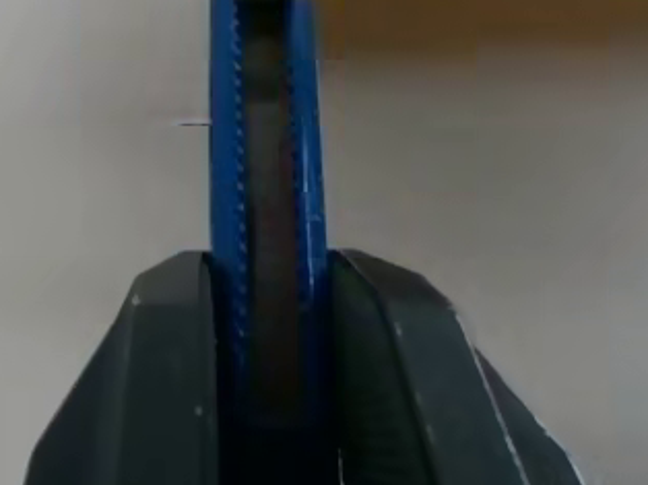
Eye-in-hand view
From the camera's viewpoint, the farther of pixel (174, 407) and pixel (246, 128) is pixel (246, 128).
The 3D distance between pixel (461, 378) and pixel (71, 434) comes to 3 cm.
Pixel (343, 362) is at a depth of 8 cm.
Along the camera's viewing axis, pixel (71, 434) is 6 cm out.
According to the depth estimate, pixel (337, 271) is 9 cm from the camera.
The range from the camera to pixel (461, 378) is 7 cm.
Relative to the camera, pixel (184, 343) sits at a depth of 7 cm.
